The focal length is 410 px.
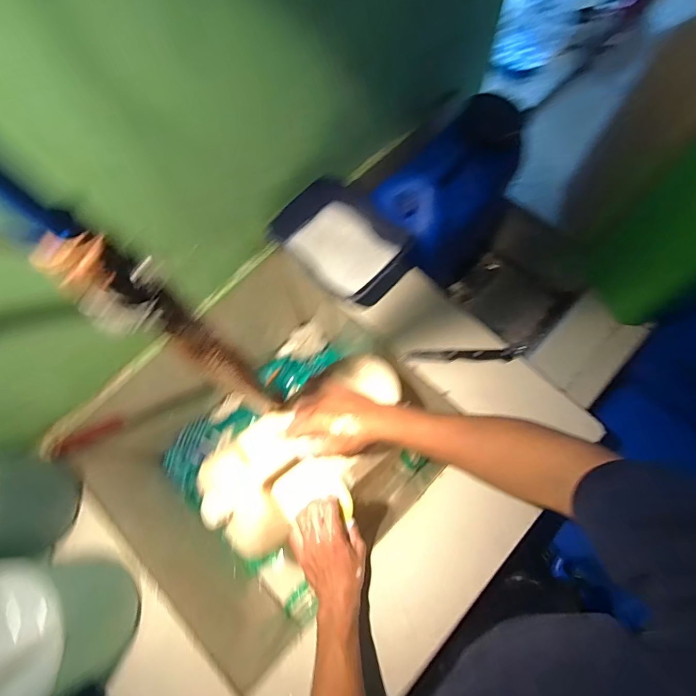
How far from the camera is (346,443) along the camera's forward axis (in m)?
0.517

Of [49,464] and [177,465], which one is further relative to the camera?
[177,465]

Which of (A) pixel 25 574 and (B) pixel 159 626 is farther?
(B) pixel 159 626

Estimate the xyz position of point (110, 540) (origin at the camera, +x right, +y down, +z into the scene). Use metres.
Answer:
(-0.346, 0.281, 0.595)

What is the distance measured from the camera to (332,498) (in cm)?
55.8

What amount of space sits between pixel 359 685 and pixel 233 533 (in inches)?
9.99

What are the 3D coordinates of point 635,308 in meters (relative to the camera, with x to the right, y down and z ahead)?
(0.594, -0.081, 0.830)

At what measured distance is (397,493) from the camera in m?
0.935

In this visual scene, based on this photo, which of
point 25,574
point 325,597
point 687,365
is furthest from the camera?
point 687,365

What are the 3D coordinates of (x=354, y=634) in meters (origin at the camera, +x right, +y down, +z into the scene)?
(0.008, 0.341, 0.480)

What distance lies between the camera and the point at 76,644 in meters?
0.522

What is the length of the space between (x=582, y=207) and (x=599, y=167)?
83 millimetres

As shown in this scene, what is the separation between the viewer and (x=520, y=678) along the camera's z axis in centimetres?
30.9

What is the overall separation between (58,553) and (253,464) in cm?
29.3

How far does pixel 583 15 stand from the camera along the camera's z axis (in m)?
1.035

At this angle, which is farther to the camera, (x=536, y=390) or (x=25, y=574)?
(x=536, y=390)

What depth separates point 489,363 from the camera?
2.162 feet

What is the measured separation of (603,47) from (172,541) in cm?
158.6

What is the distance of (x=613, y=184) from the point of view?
0.751m

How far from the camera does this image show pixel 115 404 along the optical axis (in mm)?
708

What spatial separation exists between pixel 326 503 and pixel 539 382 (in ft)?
1.251

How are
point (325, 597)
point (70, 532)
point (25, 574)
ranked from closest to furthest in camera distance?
point (25, 574)
point (325, 597)
point (70, 532)

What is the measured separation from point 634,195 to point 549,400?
0.417m
